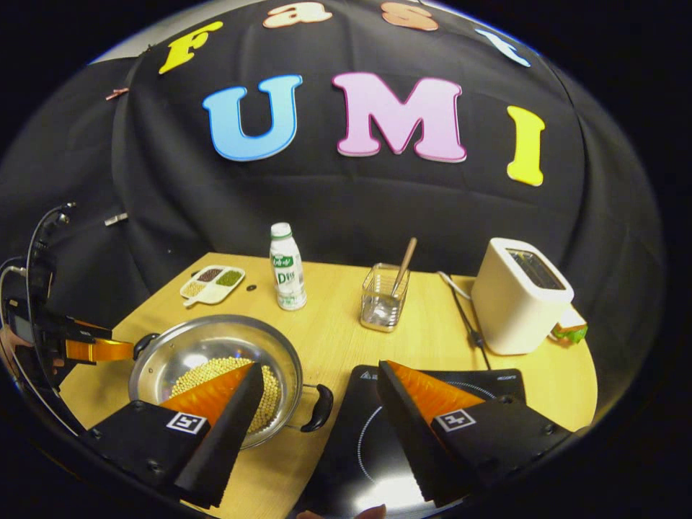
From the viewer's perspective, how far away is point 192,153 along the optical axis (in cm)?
57.8

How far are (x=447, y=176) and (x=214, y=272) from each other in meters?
0.754

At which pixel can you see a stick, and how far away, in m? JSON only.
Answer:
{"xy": [406, 259], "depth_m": 0.452}

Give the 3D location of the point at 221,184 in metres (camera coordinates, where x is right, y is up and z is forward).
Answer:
(-0.407, 0.288, 0.660)

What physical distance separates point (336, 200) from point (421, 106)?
422 millimetres

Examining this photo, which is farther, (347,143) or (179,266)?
(179,266)

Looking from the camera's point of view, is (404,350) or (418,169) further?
(418,169)

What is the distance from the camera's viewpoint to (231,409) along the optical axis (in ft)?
0.253

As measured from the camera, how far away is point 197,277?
1.890 ft

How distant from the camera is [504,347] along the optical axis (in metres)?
0.315

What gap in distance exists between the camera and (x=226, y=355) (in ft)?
0.982

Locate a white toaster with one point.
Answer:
(520, 295)

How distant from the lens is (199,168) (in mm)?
612

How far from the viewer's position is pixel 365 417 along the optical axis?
21.7 centimetres

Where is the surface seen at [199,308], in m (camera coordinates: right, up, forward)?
(-0.350, -0.135, 0.468)

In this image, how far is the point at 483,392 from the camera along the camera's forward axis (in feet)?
0.749

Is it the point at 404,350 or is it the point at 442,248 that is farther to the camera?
the point at 442,248

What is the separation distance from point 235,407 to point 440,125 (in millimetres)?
753

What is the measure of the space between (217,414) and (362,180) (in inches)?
26.12
